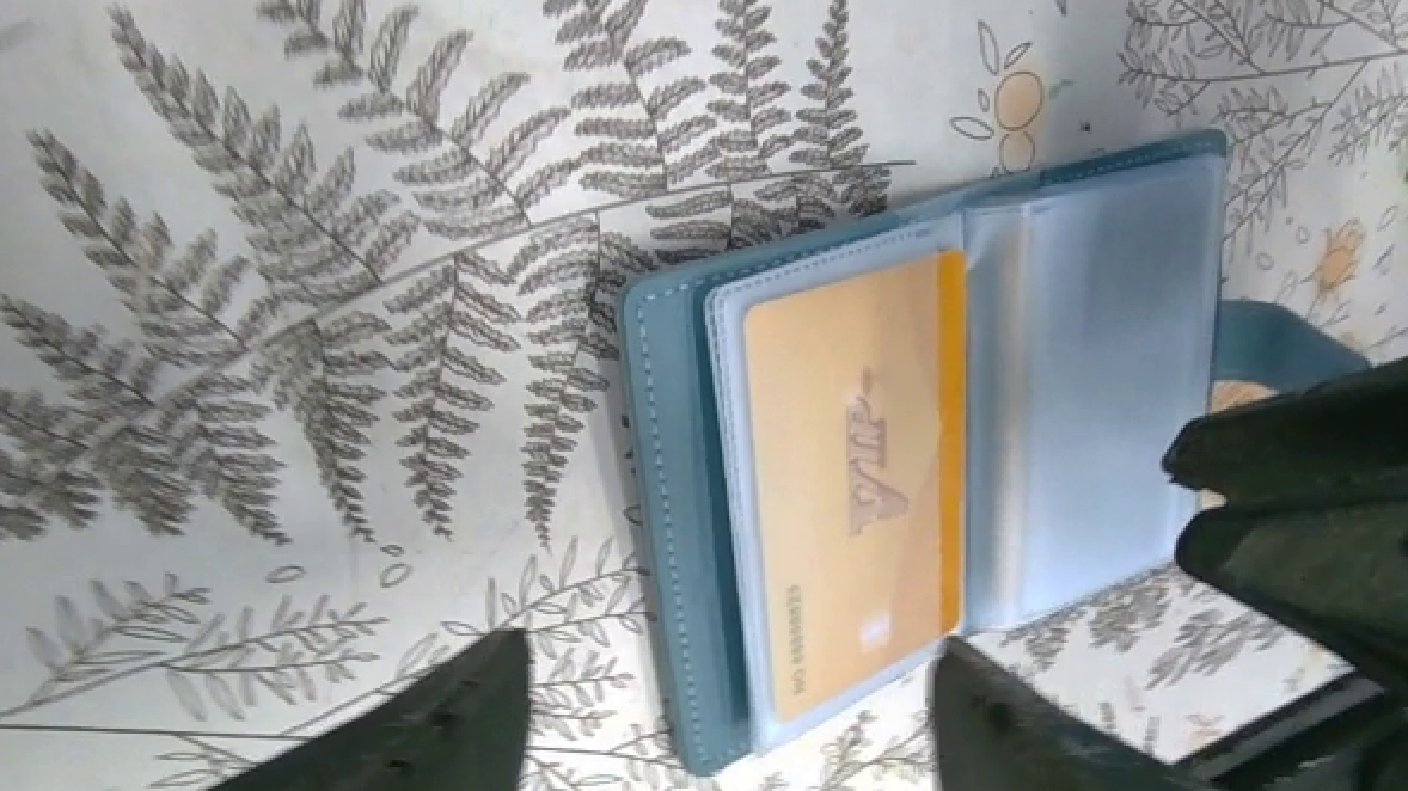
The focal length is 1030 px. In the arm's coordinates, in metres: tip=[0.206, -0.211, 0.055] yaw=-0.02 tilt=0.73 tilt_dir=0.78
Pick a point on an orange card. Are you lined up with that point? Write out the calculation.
Orange card: pixel (856, 342)
Where the gripper would land, going straight down: (589, 551)
Gap right in the image: about 0.047 m
Gap up in the image: about 0.035 m
Image right, in the arm's axes = (cos(yaw), sin(yaw)) = (cos(-0.02), sin(-0.02)) = (1.000, -0.020)
Image up, in the arm's axes = (-sin(yaw), cos(yaw)) = (0.020, 1.000)
Move = gap right * image right + gap up * image up = 0.047 * (1.000, -0.020) + 0.035 * (0.020, 1.000) = (0.048, 0.034) m
New position = tip + move = (0.206, -0.211) + (0.048, 0.034) = (0.254, -0.177) m
Length of the move = sqrt(0.048^2 + 0.034^2) = 0.059 m
Lined up (within 0.02 m)? 0.059 >= 0.02, so no
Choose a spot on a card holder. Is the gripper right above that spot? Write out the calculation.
Card holder: pixel (1088, 354)
Where the gripper would land, going straight down: (589, 551)
Gap right in the image: about 0.108 m
Gap up in the image: about 0.027 m
Image right, in the arm's axes = (cos(yaw), sin(yaw)) = (cos(-0.02), sin(-0.02)) = (1.000, -0.020)
Image up, in the arm's axes = (-sin(yaw), cos(yaw)) = (0.020, 1.000)
Move = gap right * image right + gap up * image up = 0.108 * (1.000, -0.020) + 0.027 * (0.020, 1.000) = (0.109, 0.025) m
New position = tip + move = (0.206, -0.211) + (0.109, 0.025) = (0.315, -0.186) m
Length of the move = sqrt(0.109^2 + 0.025^2) = 0.112 m
Lined up (within 0.02 m)? 0.112 >= 0.02, so no
